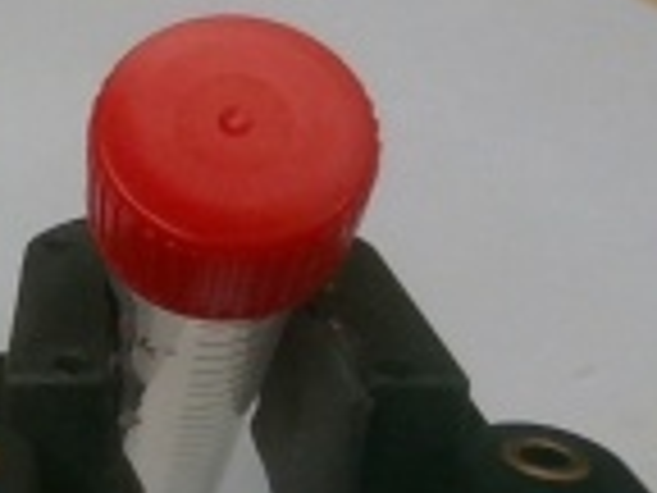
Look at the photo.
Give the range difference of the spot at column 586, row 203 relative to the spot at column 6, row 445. 24.5 cm
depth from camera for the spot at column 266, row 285 7.2 cm
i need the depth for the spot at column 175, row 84 6.9 cm
